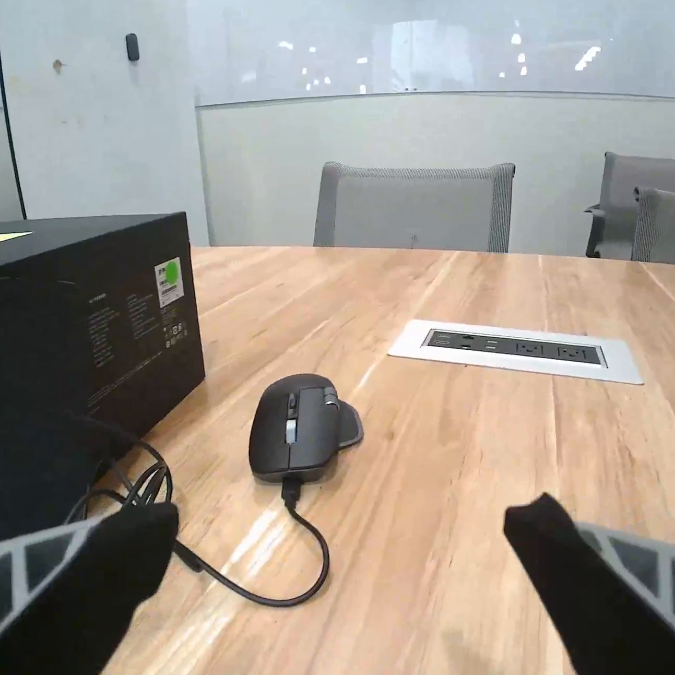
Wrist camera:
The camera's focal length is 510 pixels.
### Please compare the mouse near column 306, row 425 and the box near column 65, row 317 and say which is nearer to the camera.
box

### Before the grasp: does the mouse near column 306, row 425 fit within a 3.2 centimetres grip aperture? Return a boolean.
false

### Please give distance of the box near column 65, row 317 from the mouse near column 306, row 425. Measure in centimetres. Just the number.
15.8

